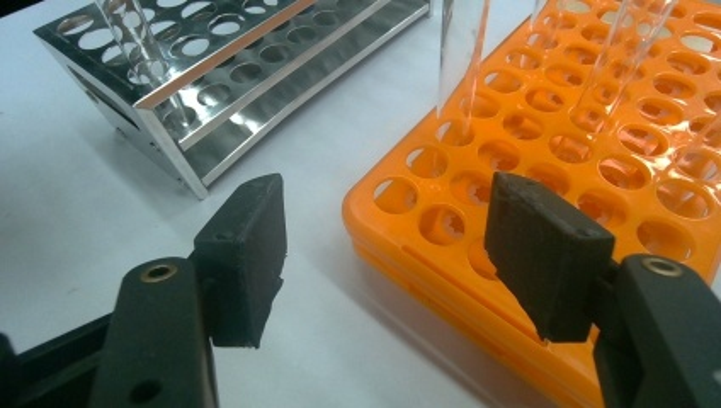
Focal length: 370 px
**Question:** Which is farther away in this picture, the point at (681, 28) or the point at (451, 232)?
**Answer:** the point at (681, 28)

**Question:** How far is the point at (657, 79) from the point at (451, 232) (millimeters)?
**Answer:** around 139 mm

**Question:** Say which is more distant from the camera: the point at (417, 118) or the point at (272, 376).
**Answer:** the point at (417, 118)

**Question:** Estimate how far from the lens the point at (493, 362) is. Report lengths in millimeters.
**Answer:** around 158 mm

